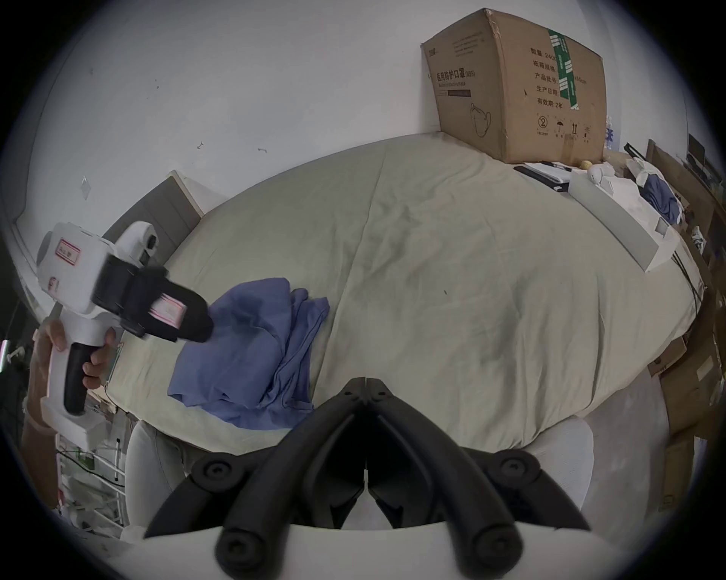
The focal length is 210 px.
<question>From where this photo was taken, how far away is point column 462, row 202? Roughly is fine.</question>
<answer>roughly 37cm</answer>
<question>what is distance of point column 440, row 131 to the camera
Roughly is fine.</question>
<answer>roughly 84cm</answer>
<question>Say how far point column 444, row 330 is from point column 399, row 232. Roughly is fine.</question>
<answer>roughly 19cm</answer>
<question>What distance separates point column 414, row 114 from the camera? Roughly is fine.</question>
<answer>roughly 82cm</answer>
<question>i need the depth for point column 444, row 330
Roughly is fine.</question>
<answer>roughly 22cm</answer>
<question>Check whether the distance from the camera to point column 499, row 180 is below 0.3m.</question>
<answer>no</answer>
